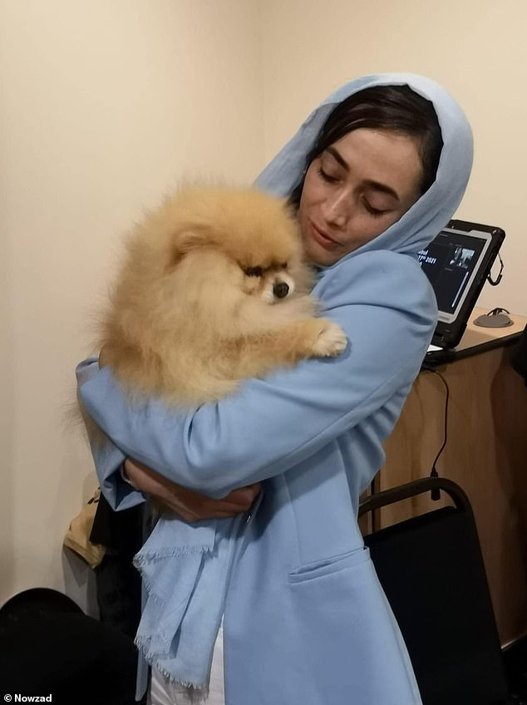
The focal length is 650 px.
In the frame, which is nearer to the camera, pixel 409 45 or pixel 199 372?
pixel 199 372

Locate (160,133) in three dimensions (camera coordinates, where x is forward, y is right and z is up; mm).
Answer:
(2148, -343, 725)

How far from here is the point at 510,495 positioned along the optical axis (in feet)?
6.57

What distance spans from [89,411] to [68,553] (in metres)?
1.23

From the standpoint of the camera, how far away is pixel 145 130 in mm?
2098

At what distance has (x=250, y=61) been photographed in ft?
8.32

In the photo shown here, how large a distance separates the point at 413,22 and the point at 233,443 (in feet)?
6.03

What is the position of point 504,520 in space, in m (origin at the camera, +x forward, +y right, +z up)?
(2.00, 0.74, -0.52)

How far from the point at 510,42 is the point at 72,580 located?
216 cm

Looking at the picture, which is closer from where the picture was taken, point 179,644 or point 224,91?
point 179,644

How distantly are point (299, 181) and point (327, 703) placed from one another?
865 millimetres

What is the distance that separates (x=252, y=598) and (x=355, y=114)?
0.75m

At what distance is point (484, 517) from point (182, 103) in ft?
5.47

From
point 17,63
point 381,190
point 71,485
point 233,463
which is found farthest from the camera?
point 71,485

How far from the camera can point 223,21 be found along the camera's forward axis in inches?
93.3

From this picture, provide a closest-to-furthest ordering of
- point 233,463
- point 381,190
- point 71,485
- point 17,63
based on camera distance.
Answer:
point 233,463, point 381,190, point 17,63, point 71,485

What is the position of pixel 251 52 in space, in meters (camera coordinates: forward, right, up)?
(2.53, -0.05, 1.17)

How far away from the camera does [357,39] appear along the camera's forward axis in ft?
7.50

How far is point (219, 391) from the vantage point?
0.91m

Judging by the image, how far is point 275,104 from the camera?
2607 mm

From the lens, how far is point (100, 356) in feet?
3.57

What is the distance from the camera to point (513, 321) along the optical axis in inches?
77.9

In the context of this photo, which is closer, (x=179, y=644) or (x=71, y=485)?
(x=179, y=644)
